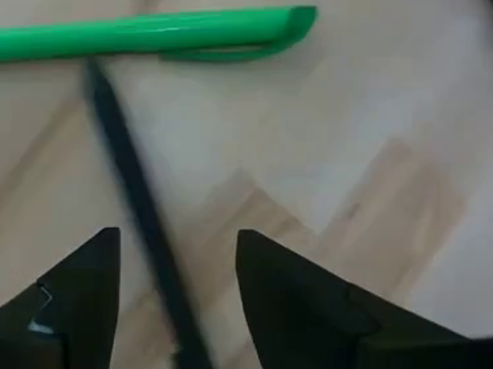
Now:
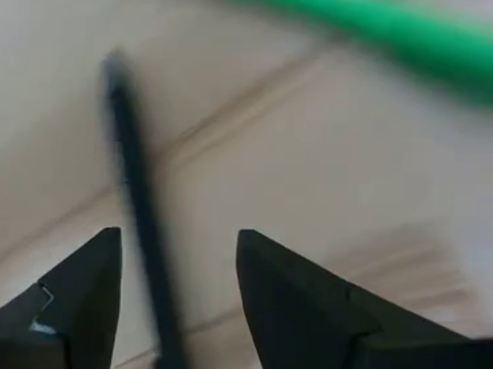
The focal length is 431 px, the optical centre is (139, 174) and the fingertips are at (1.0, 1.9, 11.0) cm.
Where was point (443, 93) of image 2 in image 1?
[209, 67]
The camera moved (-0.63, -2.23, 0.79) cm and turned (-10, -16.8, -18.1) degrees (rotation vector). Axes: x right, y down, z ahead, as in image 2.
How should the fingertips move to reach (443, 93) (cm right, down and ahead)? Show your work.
Match in image 1: (209, 67)
Lens distortion: small
Without the rotation = (209, 67) rotated by (10, 16.8, 18.1) degrees = (407, 21)
Disparity in y = 21 - 93 = -72 px
Pixels from centre = 21 - 174 = -153 px
Depth = (focal length · move down - pixels from centre · move ahead) / disparity = (431 · (-2.23) - (-153) · 0.79) / (-72) = (-961.13 - (-120.87)) / (-72) = -840.26 / (-72) = 11.7 cm
Right of the camera = (x - centre x) · depth / focal length = (443 - 139) · 11.7 / 431 = 8.3 cm
Down from the camera = (y - centre y) · depth / focal length = (93 - 174) · 11.7 / 431 = -2.2 cm
Offset = (right, down, depth) - fingertips = (8.3, -2.2, 11.7) - (1.0, 1.9, 11.0) = (7.3, -4.1, 0.7) cm
Between the fingers? no
